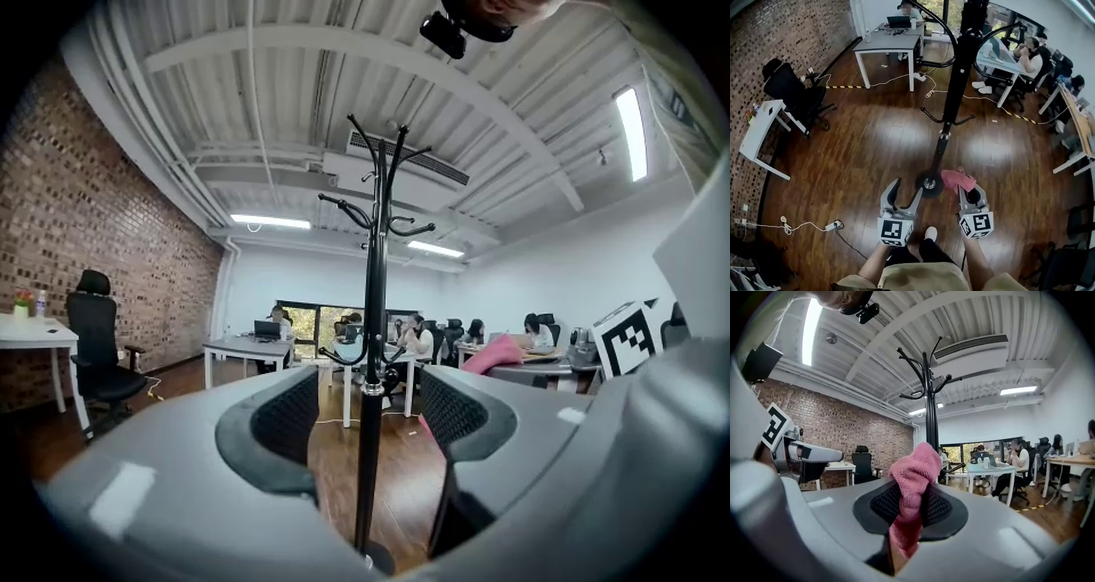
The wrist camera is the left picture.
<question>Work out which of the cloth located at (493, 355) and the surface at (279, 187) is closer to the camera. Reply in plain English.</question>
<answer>Between the cloth located at (493, 355) and the surface at (279, 187), the one more in the foreground is the cloth located at (493, 355).</answer>
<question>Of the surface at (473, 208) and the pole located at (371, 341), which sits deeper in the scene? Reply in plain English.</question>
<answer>Looking at the surface at (473, 208) and the pole located at (371, 341), the one further back is the surface at (473, 208).</answer>
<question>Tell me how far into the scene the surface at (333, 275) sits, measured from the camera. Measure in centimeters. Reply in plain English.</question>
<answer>The surface at (333, 275) appears at a camera distance of 393.6 centimeters.</answer>
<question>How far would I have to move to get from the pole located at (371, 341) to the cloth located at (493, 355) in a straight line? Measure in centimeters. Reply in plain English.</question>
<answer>The straight-line distance between the pole located at (371, 341) and the cloth located at (493, 355) is 24.6 centimeters.</answer>
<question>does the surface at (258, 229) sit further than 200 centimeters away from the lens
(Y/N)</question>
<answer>Y</answer>
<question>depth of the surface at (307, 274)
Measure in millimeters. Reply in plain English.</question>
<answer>Along the camera's viewing axis, the surface at (307, 274) is 3761 millimeters out.</answer>
